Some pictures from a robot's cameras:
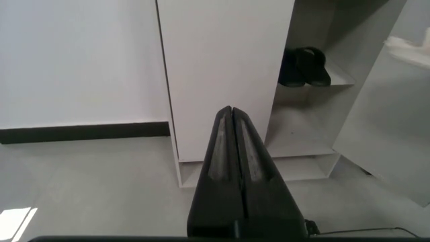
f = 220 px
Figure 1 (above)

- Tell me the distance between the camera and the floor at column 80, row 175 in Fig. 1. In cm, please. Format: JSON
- {"value_cm": 68.1}
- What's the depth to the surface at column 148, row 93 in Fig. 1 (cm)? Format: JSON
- {"value_cm": 71.4}
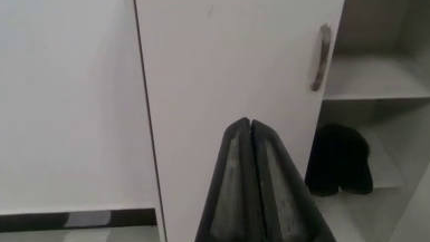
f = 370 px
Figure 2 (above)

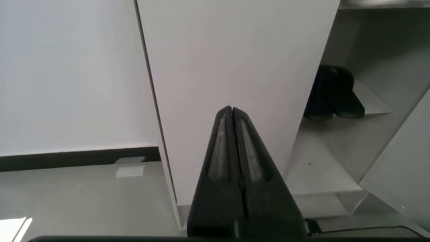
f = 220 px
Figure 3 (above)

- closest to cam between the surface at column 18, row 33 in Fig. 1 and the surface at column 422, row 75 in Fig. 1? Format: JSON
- {"value": "surface at column 422, row 75 in Fig. 1"}
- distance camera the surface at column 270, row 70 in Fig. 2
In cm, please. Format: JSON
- {"value_cm": 44.2}
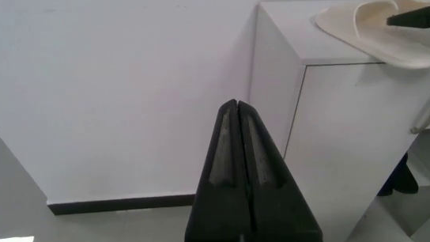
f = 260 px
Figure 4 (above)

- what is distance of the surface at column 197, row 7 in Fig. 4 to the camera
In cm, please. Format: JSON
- {"value_cm": 48.2}
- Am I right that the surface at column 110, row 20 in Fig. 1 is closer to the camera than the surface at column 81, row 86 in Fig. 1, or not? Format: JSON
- {"value": true}
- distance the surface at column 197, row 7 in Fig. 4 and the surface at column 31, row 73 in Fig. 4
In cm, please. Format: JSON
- {"value_cm": 38.1}
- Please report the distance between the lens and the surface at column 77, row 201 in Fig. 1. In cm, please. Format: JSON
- {"value_cm": 61.6}
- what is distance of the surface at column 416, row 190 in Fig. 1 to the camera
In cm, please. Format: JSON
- {"value_cm": 47.3}
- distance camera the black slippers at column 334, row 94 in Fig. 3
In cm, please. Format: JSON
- {"value_cm": 44.4}
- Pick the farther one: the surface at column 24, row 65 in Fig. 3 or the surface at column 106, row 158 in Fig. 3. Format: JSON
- {"value": "surface at column 106, row 158 in Fig. 3"}
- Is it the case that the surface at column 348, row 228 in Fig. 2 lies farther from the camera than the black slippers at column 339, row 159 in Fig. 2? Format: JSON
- {"value": true}
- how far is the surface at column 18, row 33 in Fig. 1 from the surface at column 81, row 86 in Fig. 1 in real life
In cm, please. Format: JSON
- {"value_cm": 18.9}
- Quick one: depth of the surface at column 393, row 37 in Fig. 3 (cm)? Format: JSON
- {"value_cm": 43.2}
